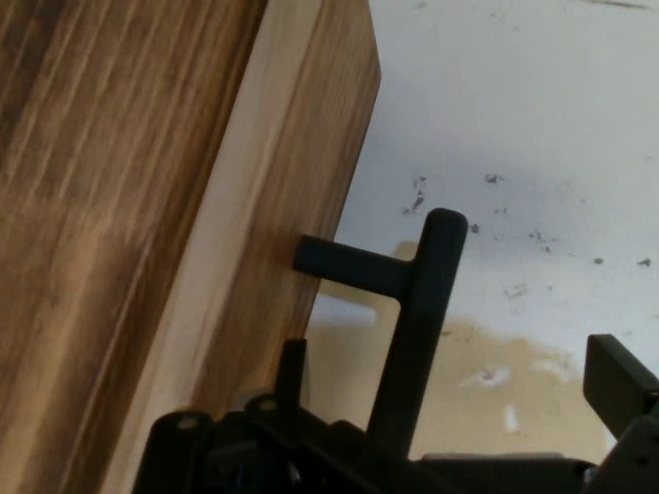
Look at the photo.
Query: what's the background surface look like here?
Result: scuffed white surface with tan patches
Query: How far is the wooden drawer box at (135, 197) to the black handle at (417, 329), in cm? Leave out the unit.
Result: 10.3
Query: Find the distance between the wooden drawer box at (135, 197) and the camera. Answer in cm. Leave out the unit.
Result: 16.2
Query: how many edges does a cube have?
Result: 12 edges
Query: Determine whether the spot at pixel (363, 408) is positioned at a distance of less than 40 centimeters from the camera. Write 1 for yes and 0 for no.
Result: 1
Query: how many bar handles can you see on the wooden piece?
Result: There's just one in view.
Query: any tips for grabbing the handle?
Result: Close the fingers around the long bar and pull straight away from the wood it's mounted on.
